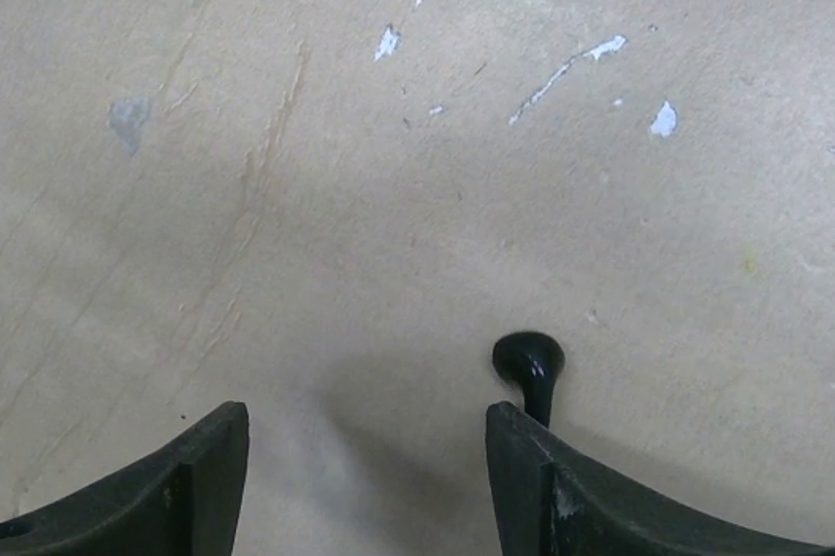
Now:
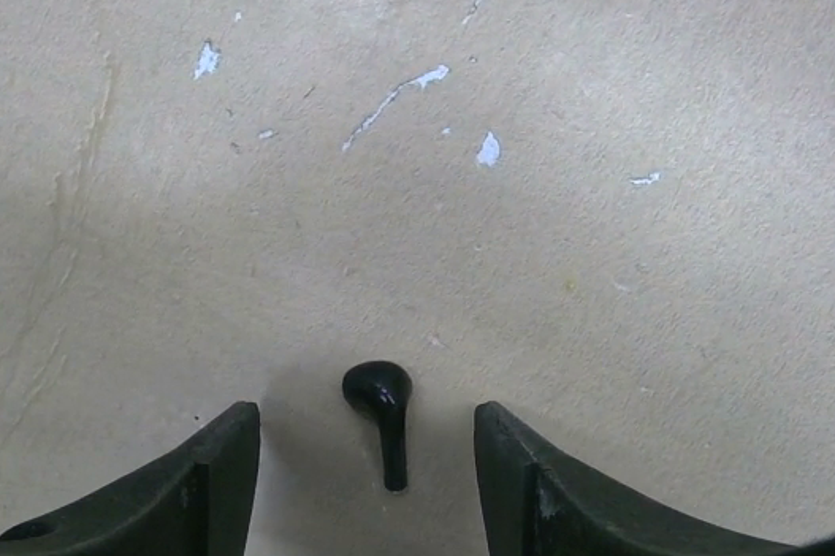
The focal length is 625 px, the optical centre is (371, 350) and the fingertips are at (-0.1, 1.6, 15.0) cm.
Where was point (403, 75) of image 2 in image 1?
[576, 48]
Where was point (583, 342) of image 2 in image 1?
[762, 328]
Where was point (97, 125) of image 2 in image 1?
[286, 106]
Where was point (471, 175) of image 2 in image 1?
[642, 146]
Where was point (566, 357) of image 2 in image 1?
[740, 343]
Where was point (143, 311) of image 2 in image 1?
[310, 275]
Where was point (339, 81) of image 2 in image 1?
[511, 57]
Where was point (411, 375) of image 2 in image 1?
[564, 351]
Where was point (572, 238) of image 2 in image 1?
[755, 213]
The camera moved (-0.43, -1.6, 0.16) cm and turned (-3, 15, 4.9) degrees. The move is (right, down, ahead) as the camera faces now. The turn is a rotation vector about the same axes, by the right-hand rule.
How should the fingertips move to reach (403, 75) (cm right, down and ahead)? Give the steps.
Match in image 1: (576, 48)
Lens distortion: small
Without the rotation = (576, 48) rotated by (3, -15, -4.9) degrees = (382, 12)
Disparity in y = 12 − 75 = -63 px
Pixels from centre = 12 − 350 = -338 px
Depth = (focal length × move down − pixels from centre × move ahead) / disparity = (625 × (-1.6) − (-338) × 0.16) / (-63) = (-1000 − (-54.08)) / (-63) = -945.92 / (-63) = 15.0 cm
Right of the camera = (x − centre x) × depth / focal length = (403 − 371) × 15.0 / 625 = 0.8 cm
Down from the camera = (y − centre y) × depth / focal length = (75 − 350) × 15.0 / 625 = -6.6 cm
Offset = (right, down, depth) − fingertips = (0.8, -6.6, 15.0) − (-0.1, 1.6, 15.0) = (0.9, -8.2, 0.0) cm
Between the fingers? no
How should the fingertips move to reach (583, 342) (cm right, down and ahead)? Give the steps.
Match in image 1: (762, 328)
Lens distortion: small
Without the rotation = (762, 328) rotated by (3, -15, -4.9) degrees = (560, 276)
Disparity in y = 276 − 342 = -66 px
Pixels from centre = 276 − 350 = -74 px
Depth = (focal length × move down − pixels from centre × move ahead) / disparity = (625 × (-1.6) − (-74) × 0.16) / (-66) = (-1000 − (-11.84)) / (-66) = -988.16 / (-66) = 15.0 cm
Right of the camera = (x − centre x) × depth / focal length = (583 − 371) × 15.0 / 625 = 5.1 cm
Down from the camera = (y − centre y) × depth / focal length = (342 − 350) × 15.0 / 625 = -0.2 cm
Offset = (right, down, depth) − fingertips = (5.1, -0.2, 15.0) − (-0.1, 1.6, 15.0) = (5.2, -1.8, 0.0) cm
Between the fingers? no
